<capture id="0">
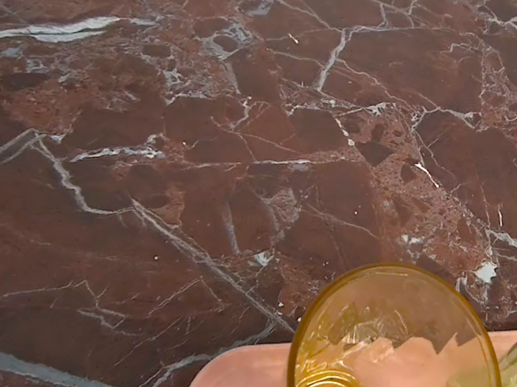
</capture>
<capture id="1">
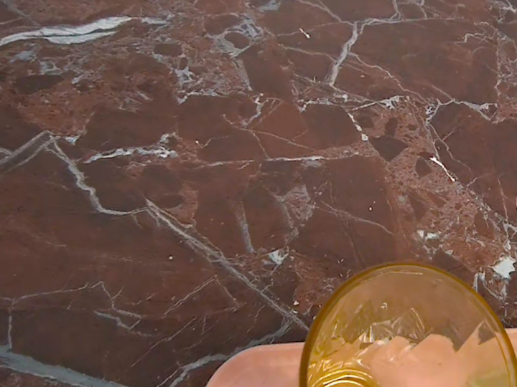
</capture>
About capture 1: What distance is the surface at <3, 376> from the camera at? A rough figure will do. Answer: About 0.31 m
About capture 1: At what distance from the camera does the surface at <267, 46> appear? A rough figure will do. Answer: About 0.43 m
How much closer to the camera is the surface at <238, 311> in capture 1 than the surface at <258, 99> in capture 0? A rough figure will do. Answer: 0.09 m
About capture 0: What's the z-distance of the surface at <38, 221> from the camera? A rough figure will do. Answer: About 0.35 m
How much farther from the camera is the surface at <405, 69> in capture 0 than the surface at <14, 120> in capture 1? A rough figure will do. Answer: 0.07 m
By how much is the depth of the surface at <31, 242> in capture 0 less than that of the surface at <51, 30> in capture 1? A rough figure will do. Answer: 0.08 m
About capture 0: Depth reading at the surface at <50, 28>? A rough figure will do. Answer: About 0.42 m
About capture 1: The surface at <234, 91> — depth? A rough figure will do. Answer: About 0.40 m
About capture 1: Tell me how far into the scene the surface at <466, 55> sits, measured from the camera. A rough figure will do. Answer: About 0.44 m
